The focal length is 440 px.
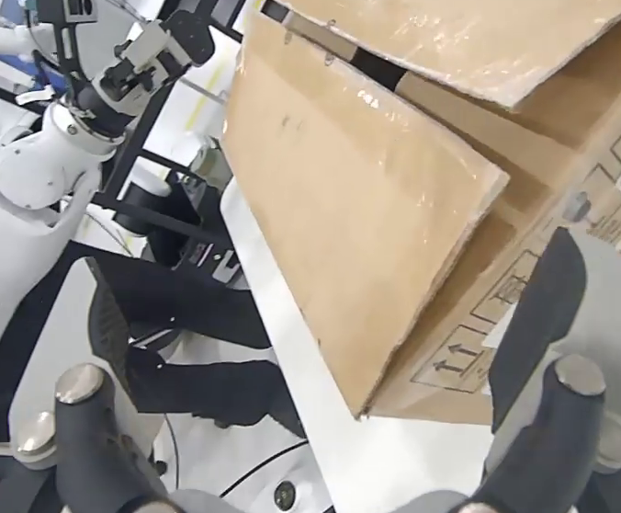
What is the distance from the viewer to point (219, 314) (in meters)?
1.127

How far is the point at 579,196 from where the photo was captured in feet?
0.515

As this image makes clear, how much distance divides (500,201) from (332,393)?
0.313 meters

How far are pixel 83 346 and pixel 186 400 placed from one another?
3.197ft

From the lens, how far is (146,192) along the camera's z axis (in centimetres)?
148.3

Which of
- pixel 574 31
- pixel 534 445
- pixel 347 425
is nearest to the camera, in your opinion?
pixel 534 445

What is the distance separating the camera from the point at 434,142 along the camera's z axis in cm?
16.8

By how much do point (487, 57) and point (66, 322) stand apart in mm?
149

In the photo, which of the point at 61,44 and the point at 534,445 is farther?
the point at 61,44

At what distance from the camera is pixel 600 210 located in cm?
16.8

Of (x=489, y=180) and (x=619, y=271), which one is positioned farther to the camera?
(x=489, y=180)

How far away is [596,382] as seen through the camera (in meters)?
0.071

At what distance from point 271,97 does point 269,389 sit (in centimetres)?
90.2

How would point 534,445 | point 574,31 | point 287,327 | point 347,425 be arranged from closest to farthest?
point 534,445 < point 574,31 < point 347,425 < point 287,327

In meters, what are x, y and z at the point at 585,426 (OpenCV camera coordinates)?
(0.042, 0.027, 0.068)

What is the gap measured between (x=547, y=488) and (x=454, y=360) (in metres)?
0.136

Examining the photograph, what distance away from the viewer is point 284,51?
299 mm

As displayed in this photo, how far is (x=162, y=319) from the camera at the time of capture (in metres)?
1.072

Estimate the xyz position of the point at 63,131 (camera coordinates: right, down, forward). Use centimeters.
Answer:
(-26.7, -13.1, 48.0)

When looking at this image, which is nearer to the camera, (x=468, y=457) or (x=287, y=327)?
(x=468, y=457)

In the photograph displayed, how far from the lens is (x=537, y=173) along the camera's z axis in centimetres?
15.8

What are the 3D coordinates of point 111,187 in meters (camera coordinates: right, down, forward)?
(-0.379, -0.127, 0.857)

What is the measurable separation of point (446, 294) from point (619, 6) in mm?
116
